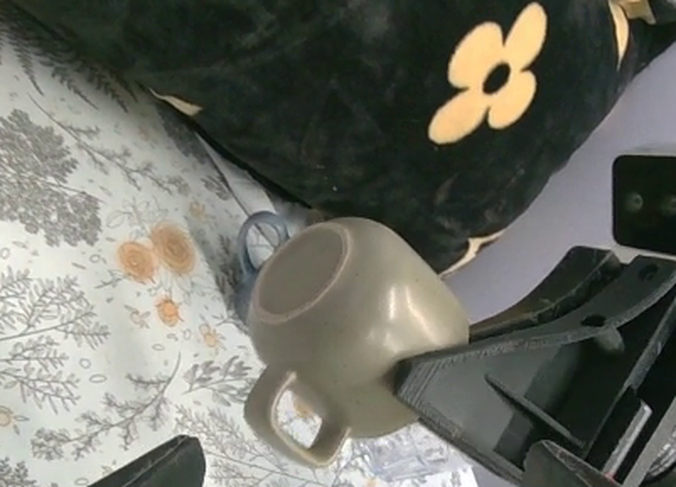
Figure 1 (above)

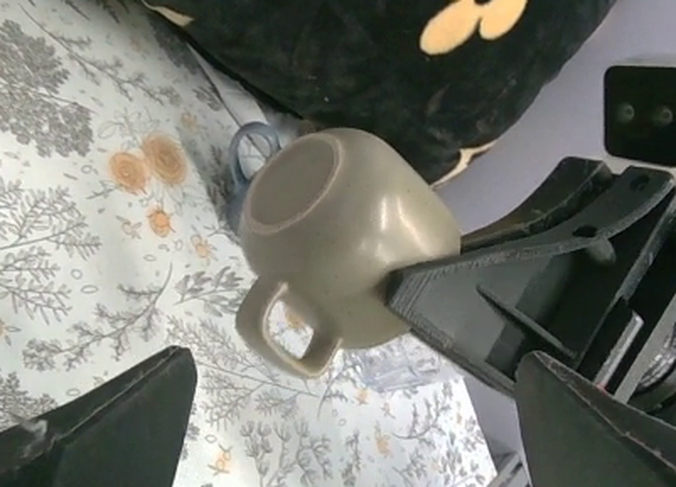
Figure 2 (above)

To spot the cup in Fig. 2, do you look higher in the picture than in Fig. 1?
Yes.
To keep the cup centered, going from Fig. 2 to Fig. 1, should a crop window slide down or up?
Down.
